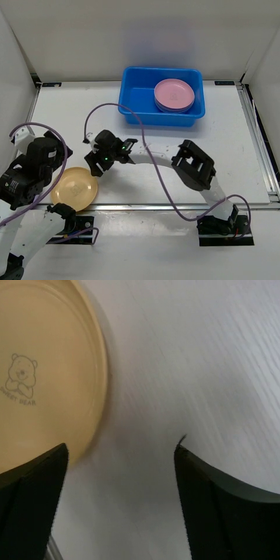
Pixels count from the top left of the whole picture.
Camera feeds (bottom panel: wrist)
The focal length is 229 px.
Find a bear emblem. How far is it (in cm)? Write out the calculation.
Pixel: (19, 379)
Opposite edges: (16, 400), (30, 359)
Size in the image = sqrt((30 - 16)^2 + (400 - 359)^2) = 43 px
True size: about 4.1 cm
Distance = focal length * true size / size in the image = 229 * 4.1 / 43 = 21.8 cm
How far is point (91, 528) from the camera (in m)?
0.211
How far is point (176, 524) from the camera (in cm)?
18.3
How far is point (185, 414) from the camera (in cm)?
16.7
